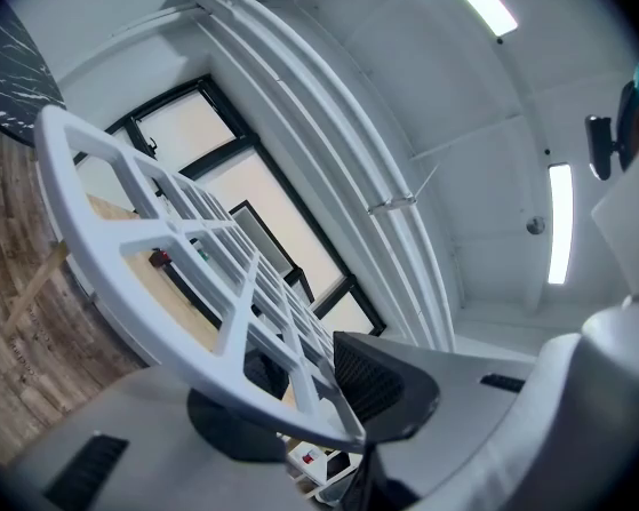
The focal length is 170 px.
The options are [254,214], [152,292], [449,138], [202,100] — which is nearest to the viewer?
[152,292]

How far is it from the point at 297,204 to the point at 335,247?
0.559 m

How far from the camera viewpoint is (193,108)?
39.65 inches

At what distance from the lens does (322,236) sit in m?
1.660

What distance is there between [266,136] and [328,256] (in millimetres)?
1241

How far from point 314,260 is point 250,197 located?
32.50 inches

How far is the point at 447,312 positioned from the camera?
4.637 feet

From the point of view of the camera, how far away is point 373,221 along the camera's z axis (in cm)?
139.4

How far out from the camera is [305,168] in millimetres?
1235

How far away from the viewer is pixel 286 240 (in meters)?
1.515

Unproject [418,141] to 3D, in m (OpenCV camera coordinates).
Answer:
(1.160, -1.284, 1.600)

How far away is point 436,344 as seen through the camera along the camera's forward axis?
1893 mm

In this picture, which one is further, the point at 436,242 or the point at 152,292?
the point at 436,242

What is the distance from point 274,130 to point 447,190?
1.998 metres

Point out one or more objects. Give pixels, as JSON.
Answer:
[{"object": "shelf", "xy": [156, 236]}]

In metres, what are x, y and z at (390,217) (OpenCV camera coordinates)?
(0.525, -0.274, 1.213)

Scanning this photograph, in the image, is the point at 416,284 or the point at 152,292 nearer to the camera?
the point at 152,292

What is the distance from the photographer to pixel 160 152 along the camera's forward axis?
93.8cm
